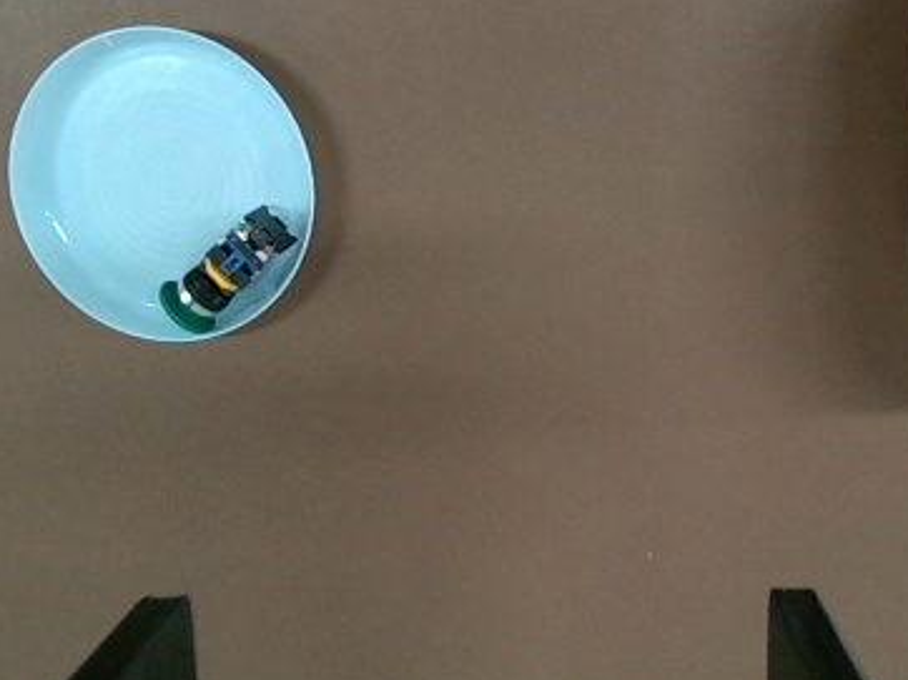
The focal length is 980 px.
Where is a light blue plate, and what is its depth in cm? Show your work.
Position in the image: (154, 136)
Edges: (47, 70), (274, 297)
Size in pixels = √((274 - 47)² + (297 - 70)²) = 321 px
Real size ≈ 18.5 cm
Depth = focal length · real size / size in pixels = 980 · 18.5 / 321 = 56.5 cm
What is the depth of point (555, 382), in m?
0.583
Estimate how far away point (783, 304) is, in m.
0.561
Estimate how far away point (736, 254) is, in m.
0.558
